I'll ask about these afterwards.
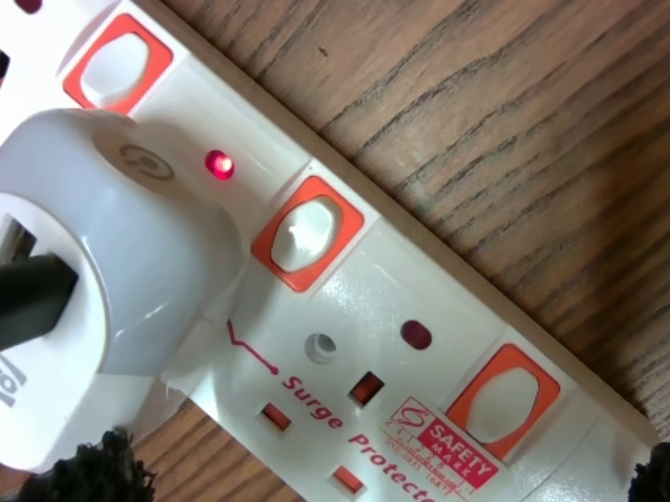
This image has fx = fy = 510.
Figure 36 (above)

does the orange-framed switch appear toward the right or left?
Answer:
Right
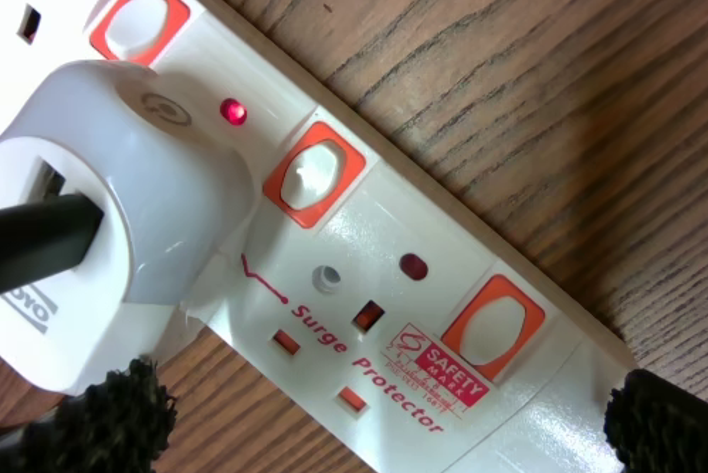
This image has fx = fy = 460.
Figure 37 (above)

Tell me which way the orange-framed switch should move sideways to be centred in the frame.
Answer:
Left
